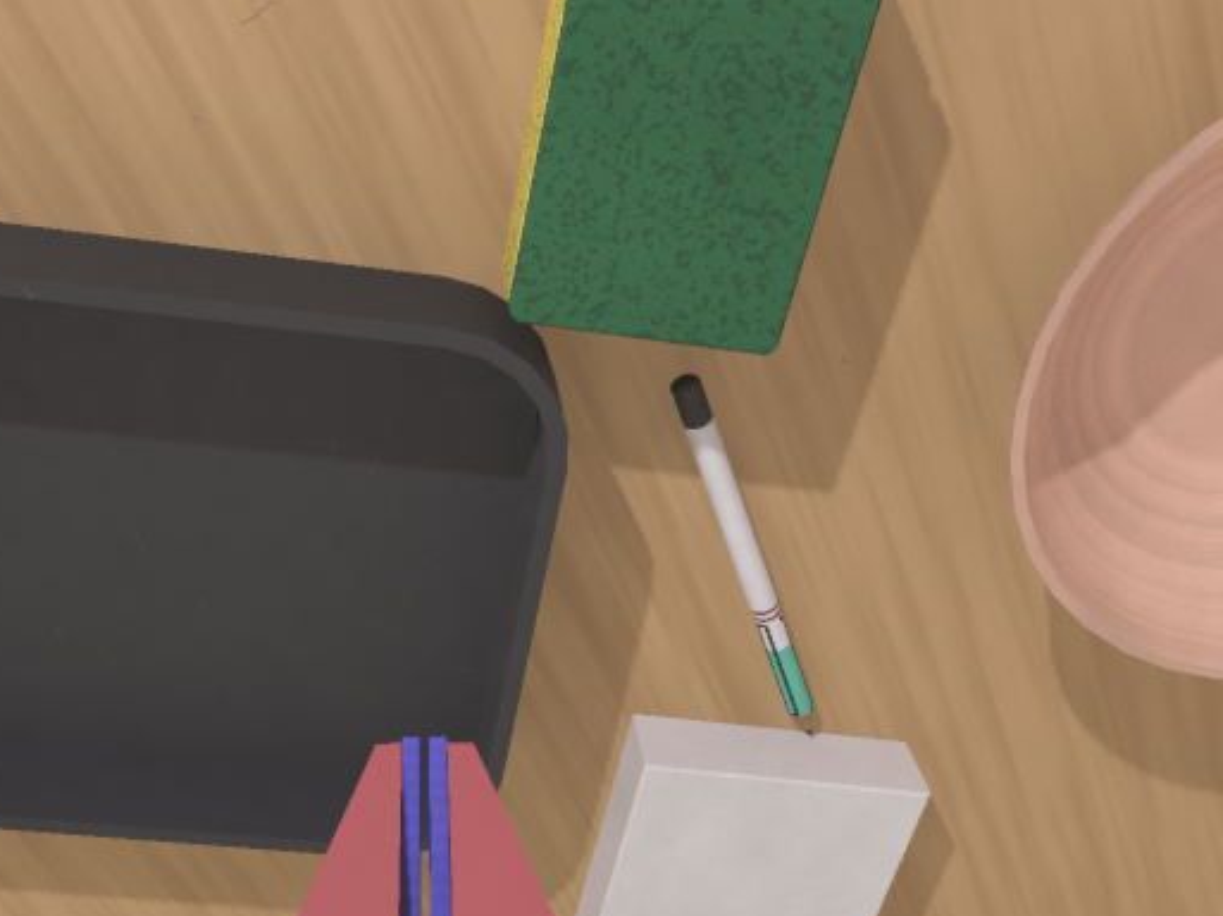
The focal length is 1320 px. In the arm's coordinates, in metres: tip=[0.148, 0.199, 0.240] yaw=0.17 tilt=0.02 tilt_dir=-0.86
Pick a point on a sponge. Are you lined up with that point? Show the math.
Sponge: at (692, 106)
Where the gripper would land: (413, 136)
Offset right in the image: about 0.057 m
Offset up in the image: about 0.015 m
Image right, in the arm's axes = (cos(yaw), sin(yaw)) = (cos(0.17), sin(0.17)) = (0.986, 0.169)
Image up, in the arm's axes = (-sin(yaw), cos(yaw)) = (-0.169, 0.986)
Move = offset right * image right + offset up * image up = 0.057 * (0.986, 0.169) + 0.015 * (-0.169, 0.986) = (0.054, 0.024) m
New position = tip + move = (0.148, 0.199) + (0.054, 0.024) = (0.202, 0.223) m
Distance to move = sqrt(0.054^2 + 0.024^2) = 0.059 m
Lined up (within 0.02 m)? 0.059 >= 0.02, so no
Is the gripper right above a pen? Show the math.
Pen: at (742, 545)
Where the gripper would land: (413, 136)
Offset right in the image: about 0.087 m
Offset up in the image: about -0.107 m
Image right, in the arm's axes = (cos(yaw), sin(yaw)) = (cos(0.17), sin(0.17)) = (0.986, 0.169)
Image up, in the arm's axes = (-sin(yaw), cos(yaw)) = (-0.169, 0.986)
Move = offset right * image right + offset up * image up = 0.087 * (0.986, 0.169) + (-0.107) * (-0.169, 0.986) = (0.104, -0.091) m
New position = tip + move = (0.148, 0.199) + (0.104, -0.091) = (0.252, 0.108) m
Distance to move = sqrt(0.104^2 + (-0.091)^2) = 0.138 m
Lined up (within 0.02 m)? 0.138 >= 0.02, so no
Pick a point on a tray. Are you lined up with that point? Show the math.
Tray: at (106, 525)
Where the gripper would land: (413, 136)
Offset right in the image: about -0.082 m
Offset up in the image: about -0.103 m
Image right, in the arm's axes = (cos(yaw), sin(yaw)) = (cos(0.17), sin(0.17)) = (0.986, 0.169)
Image up, in the arm's axes = (-sin(yaw), cos(yaw)) = (-0.169, 0.986)
Move = offset right * image right + offset up * image up = -0.082 * (0.986, 0.169) + (-0.103) * (-0.169, 0.986) = (-0.063, -0.115) m
New position = tip + move = (0.148, 0.199) + (-0.063, -0.115) = (0.085, 0.084) m
Distance to move = sqrt((-0.063)^2 + (-0.115)^2) = 0.131 m
Lined up (within 0.02 m)? 0.131 >= 0.02, so no
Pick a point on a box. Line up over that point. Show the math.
Box: at (742, 867)
Where the gripper would land: (413, 136)
Offset right in the image: about 0.096 m
Offset up in the image: about -0.210 m
Image right, in the arm's axes = (cos(yaw), sin(yaw)) = (cos(0.17), sin(0.17)) = (0.986, 0.169)
Image up, in the arm's axes = (-sin(yaw), cos(yaw)) = (-0.169, 0.986)
Move = offset right * image right + offset up * image up = 0.096 * (0.986, 0.169) + (-0.210) * (-0.169, 0.986) = (0.130, -0.191) m
New position = tip + move = (0.148, 0.199) + (0.130, -0.191) = (0.278, 0.008) m
Distance to move = sqrt(0.130^2 + (-0.191)^2) = 0.231 m
Lined up before moving (within 0.02 m)? 0.231 >= 0.02, so no
